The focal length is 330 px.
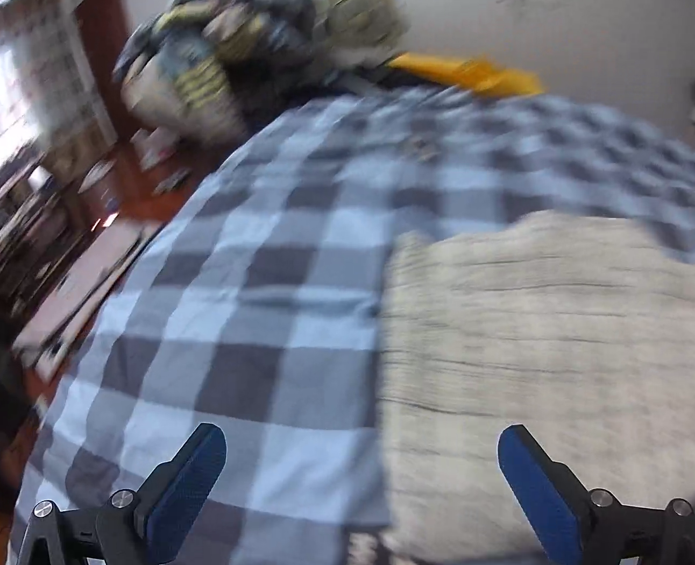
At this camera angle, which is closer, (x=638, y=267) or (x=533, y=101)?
(x=638, y=267)

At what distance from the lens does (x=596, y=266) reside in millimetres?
290

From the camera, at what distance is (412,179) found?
1.571ft

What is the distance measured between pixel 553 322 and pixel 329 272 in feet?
0.77

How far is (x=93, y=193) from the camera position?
57.20 inches

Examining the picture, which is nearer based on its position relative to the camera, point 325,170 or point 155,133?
point 325,170

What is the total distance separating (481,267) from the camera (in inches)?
12.61

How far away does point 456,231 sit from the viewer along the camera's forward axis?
392mm

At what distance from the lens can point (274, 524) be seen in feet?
0.64

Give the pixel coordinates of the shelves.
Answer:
(19, 214)

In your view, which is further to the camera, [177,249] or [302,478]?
[177,249]

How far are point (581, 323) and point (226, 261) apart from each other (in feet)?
1.33

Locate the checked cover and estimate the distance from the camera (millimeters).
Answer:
(250, 306), 347 millimeters

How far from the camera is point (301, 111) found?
2.559ft

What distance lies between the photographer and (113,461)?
0.24 m

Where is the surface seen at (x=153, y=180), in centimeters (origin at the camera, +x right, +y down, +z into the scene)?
(-127.7, -71.6, 185.8)

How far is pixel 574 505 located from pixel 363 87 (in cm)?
94.4

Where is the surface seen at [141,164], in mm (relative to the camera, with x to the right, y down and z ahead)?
(-1643, -1003, 2170)

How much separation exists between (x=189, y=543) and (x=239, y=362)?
17.8 centimetres
